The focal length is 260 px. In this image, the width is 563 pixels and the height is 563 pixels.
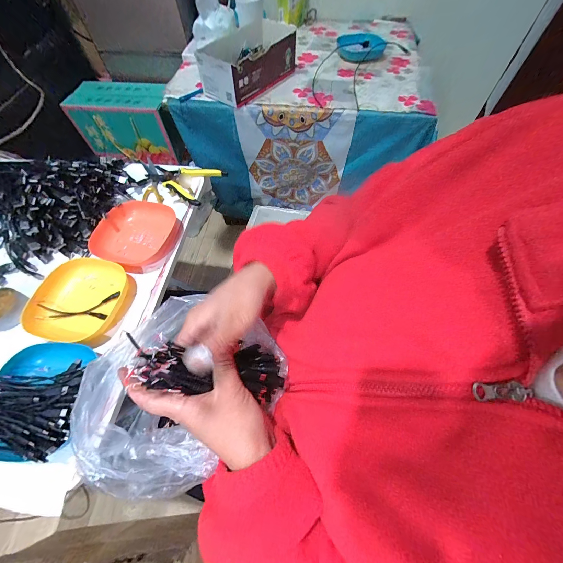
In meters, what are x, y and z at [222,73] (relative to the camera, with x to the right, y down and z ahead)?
(-0.138, -0.482, 0.602)

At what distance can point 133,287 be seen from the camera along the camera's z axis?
43.7 cm

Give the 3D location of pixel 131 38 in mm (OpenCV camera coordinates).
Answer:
(-453, -735, 783)

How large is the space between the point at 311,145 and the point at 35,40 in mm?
884

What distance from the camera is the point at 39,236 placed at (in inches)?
18.33

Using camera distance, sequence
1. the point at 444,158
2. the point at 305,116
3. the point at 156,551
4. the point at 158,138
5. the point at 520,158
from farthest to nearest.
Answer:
the point at 158,138 > the point at 305,116 > the point at 156,551 > the point at 444,158 > the point at 520,158

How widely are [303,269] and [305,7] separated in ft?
3.444

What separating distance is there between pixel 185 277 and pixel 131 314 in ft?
2.178

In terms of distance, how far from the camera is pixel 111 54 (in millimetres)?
829

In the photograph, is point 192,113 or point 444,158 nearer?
point 444,158

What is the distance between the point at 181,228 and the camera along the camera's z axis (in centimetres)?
49.5

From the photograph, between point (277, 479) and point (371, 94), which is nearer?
point (277, 479)

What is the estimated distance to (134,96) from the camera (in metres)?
0.823

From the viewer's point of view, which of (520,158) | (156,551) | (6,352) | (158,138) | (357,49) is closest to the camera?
(520,158)

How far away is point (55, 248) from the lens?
1.555 ft

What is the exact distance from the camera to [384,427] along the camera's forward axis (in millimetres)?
190

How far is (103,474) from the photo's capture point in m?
0.241

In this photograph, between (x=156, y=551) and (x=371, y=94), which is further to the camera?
(x=371, y=94)

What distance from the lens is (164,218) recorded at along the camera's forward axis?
0.490 m

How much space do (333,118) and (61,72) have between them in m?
0.903

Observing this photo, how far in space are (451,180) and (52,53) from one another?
120.7 cm

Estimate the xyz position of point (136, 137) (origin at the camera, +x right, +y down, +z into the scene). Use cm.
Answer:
(-49.4, -48.8, 87.9)

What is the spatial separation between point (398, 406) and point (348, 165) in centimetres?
74.0
